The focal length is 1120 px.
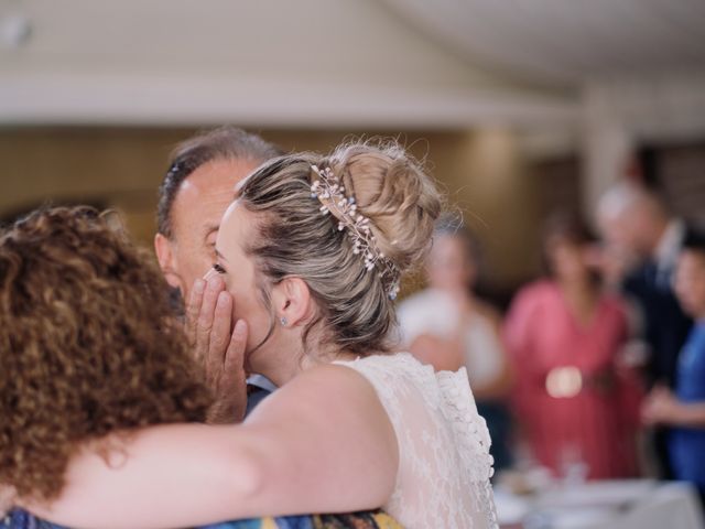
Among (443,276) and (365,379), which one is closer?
(365,379)

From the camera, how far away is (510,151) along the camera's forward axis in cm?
832

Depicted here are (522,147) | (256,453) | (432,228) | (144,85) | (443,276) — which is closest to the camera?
(256,453)

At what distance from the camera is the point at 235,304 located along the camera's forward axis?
4.73ft

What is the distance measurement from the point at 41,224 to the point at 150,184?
537cm

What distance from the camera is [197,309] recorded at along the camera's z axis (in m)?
1.48

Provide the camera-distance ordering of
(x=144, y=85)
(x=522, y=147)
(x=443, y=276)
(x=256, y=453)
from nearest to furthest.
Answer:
(x=256, y=453), (x=443, y=276), (x=144, y=85), (x=522, y=147)

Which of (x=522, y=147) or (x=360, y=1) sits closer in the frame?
(x=360, y=1)

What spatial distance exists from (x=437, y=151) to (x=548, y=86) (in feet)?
3.00

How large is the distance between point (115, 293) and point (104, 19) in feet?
16.1

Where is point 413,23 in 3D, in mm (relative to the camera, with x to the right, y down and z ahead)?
(385, -1514, 7047)

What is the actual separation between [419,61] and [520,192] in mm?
1672

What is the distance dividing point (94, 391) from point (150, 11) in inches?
200

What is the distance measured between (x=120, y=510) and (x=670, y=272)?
13.4 ft

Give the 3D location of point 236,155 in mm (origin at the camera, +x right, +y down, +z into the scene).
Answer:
(-196, -183, 1891)

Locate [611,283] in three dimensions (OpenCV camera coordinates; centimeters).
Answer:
(119, 9, 514)

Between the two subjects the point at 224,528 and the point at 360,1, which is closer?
the point at 224,528

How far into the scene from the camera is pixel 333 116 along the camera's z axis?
260 inches

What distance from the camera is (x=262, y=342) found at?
4.77ft

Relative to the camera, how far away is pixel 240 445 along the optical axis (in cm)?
108

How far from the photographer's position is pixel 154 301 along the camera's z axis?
1175mm

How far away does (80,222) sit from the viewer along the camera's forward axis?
1176mm

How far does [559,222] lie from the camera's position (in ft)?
16.2
